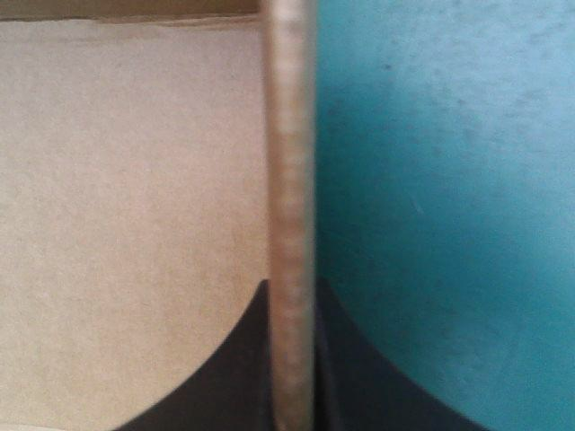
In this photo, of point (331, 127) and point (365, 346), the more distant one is point (331, 127).
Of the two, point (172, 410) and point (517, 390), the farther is point (517, 390).
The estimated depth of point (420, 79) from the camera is 0.176 m.
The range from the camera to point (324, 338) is 0.087 m.
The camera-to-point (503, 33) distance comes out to 0.164 m.
